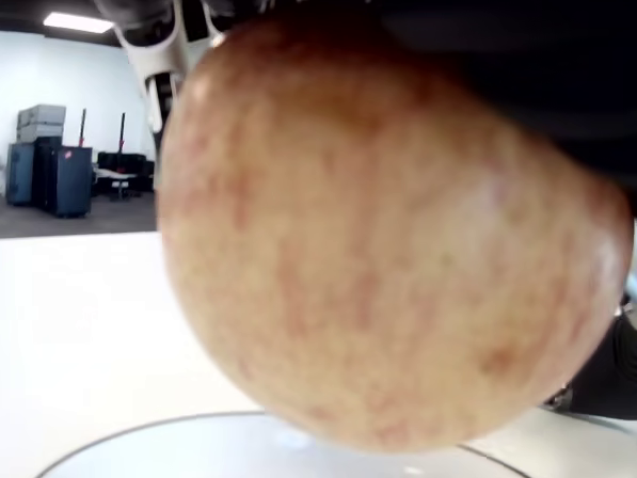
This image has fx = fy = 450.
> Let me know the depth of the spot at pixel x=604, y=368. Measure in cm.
21.2 centimeters.
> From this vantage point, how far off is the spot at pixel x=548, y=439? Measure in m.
0.218 meters.
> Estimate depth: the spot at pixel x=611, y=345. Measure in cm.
20.8 centimeters.
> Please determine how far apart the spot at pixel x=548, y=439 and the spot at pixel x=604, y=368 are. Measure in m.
0.054 meters.
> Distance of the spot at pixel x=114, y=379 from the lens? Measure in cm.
23.1 centimeters.
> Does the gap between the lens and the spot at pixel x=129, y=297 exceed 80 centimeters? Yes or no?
No.
